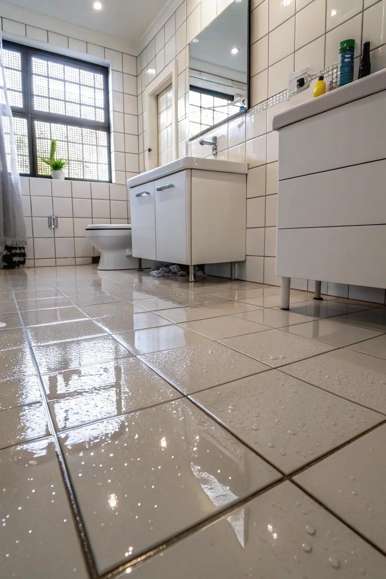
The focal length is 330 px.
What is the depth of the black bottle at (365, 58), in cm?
137.6
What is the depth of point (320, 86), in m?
1.56
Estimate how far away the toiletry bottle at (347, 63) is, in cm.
144.7
